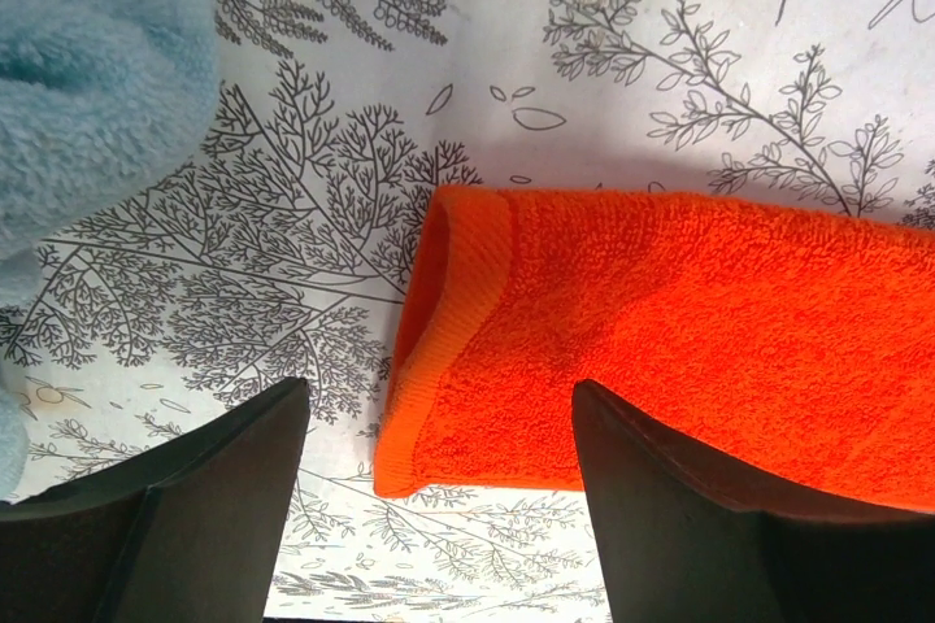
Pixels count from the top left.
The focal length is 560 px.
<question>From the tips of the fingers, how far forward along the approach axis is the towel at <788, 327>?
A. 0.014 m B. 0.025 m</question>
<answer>A.</answer>
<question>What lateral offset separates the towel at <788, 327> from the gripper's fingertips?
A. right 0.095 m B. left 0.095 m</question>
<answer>A.</answer>
